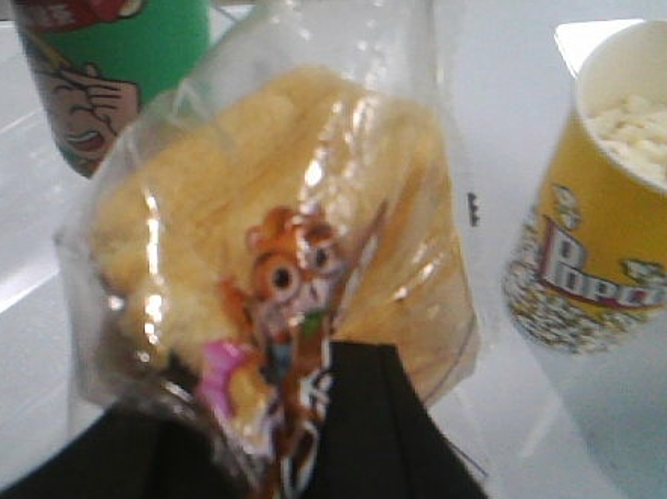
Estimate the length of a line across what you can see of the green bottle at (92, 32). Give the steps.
True span ≈ 6.0 cm
Endpoints: (20, 37), (207, 26)
Apparent span = √((207 − 20)² + (37 − 26)²) = 187 px
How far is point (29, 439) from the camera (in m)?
0.424
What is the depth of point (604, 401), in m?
0.446
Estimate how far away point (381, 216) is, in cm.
11.9
